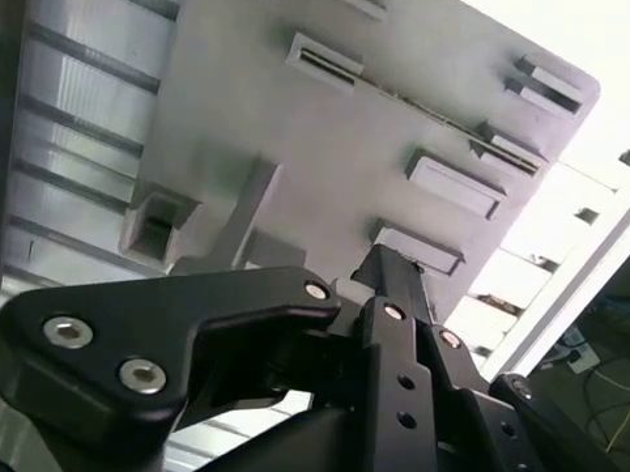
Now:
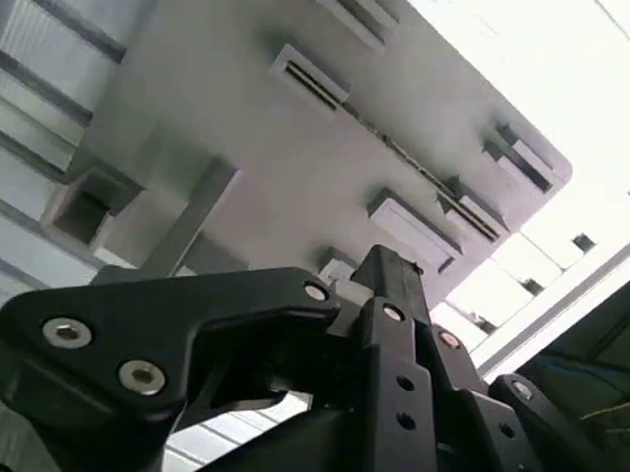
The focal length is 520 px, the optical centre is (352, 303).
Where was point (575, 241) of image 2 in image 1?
[622, 158]
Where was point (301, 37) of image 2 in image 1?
[309, 23]
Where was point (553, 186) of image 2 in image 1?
[583, 105]
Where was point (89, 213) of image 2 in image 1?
[157, 234]
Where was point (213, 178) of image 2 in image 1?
[257, 178]
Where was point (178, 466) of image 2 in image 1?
hidden
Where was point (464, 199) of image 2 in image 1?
[495, 139]
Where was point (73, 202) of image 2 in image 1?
[142, 227]
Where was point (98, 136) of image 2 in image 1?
[151, 164]
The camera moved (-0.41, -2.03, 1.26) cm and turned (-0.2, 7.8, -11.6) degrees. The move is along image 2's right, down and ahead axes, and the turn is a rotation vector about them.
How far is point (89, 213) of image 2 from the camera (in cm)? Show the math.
In image 1: (157, 234)
Lens distortion: small
Corrected for the turn = (157, 234) rotated by (0.2, -7.8, 11.6) degrees = (91, 180)
Disparity in y = 180 − 213 = -33 px
Pixels from centre = 180 − 303 = -123 px
Depth = (focal length × move down − pixels from centre × move ahead) ÷ disparity = (520 × (-2.03) − (-123) × 1.26) ÷ (-33) = (-1055.6 − (-154.98)) ÷ (-33) = -900.62 ÷ (-33) = 27.3 cm
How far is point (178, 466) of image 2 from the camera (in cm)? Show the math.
In image 1: hidden, so can't triangulate
Depth ≈ 42.1 cm
